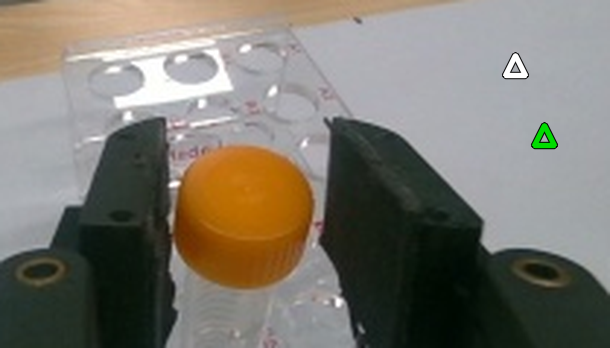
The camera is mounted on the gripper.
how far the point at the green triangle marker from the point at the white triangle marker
0.053 metres
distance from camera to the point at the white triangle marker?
0.349 metres
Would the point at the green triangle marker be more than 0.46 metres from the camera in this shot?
no
